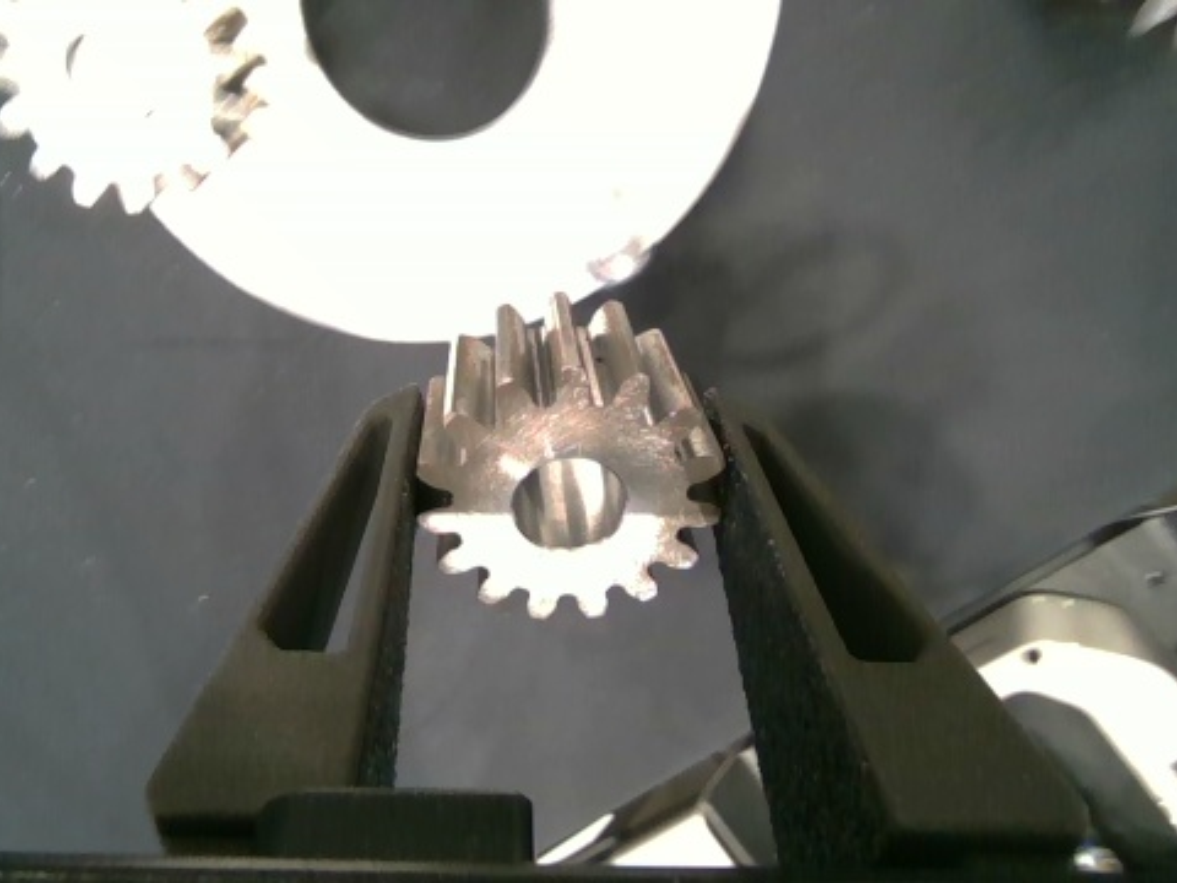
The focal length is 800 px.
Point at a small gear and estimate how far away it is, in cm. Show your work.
Location: (118, 72)
Endpoints: (3, 106), (256, 106)
Size in the image = 256 − 3 = 253 px
True size ≈ 4.1 cm
Distance from the camera = focal length × true size ÷ size in the image = 800 × 4.1 ÷ 253 = 13.0 cm
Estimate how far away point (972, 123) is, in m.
0.18
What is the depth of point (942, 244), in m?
0.20
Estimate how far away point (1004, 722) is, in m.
0.07
